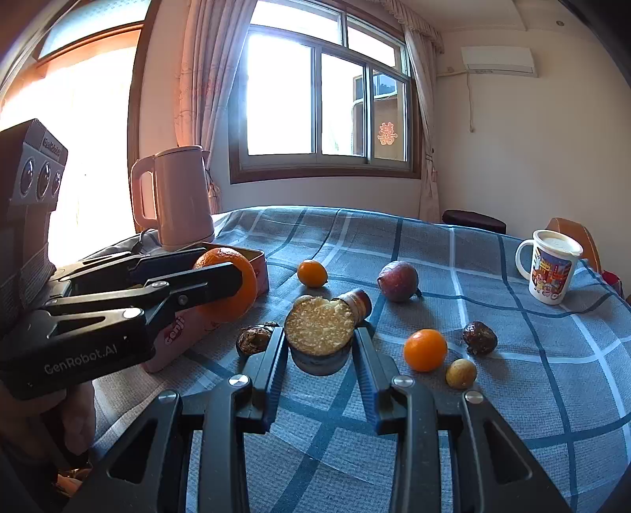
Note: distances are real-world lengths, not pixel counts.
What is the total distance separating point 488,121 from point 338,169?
171.9cm

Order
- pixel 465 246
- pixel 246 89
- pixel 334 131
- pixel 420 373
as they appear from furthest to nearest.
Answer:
1. pixel 334 131
2. pixel 246 89
3. pixel 465 246
4. pixel 420 373

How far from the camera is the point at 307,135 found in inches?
58.02

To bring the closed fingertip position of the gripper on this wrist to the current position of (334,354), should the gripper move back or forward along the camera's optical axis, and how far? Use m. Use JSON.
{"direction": "back", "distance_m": 0.028}

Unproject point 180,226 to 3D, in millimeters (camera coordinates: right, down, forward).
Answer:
(-306, -101, 470)

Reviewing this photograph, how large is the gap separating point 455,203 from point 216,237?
2.457 meters

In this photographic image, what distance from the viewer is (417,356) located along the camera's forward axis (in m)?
0.177

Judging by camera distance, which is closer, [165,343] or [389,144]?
[165,343]

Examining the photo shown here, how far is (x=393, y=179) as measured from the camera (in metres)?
1.965

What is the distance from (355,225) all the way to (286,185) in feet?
3.464

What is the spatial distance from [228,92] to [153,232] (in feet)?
2.816

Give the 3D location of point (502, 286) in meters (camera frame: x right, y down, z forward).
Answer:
(0.305, 0.024, 0.316)

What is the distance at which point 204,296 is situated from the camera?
11.1cm

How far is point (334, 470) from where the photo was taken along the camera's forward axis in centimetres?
11.0

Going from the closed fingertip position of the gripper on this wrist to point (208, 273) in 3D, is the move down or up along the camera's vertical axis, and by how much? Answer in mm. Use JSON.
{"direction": "up", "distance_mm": 36}

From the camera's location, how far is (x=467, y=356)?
0.628 ft

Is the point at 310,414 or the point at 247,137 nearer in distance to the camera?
the point at 310,414

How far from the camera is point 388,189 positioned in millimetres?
1968

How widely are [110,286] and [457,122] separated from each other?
111.80 inches

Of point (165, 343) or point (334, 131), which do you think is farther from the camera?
point (334, 131)

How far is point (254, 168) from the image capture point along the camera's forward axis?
1289mm

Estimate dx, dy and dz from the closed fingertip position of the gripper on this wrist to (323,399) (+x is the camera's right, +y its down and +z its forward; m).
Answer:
(0.003, 0.059, 0.035)

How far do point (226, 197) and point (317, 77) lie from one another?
1.065 metres

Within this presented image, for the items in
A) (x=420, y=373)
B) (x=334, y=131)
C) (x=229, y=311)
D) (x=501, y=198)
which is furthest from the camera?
(x=501, y=198)

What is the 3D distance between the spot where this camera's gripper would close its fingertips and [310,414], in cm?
6.8

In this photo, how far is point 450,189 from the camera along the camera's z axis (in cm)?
220.0

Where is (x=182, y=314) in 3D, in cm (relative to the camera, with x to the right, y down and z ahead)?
(-12.7, 4.0, 20.0)
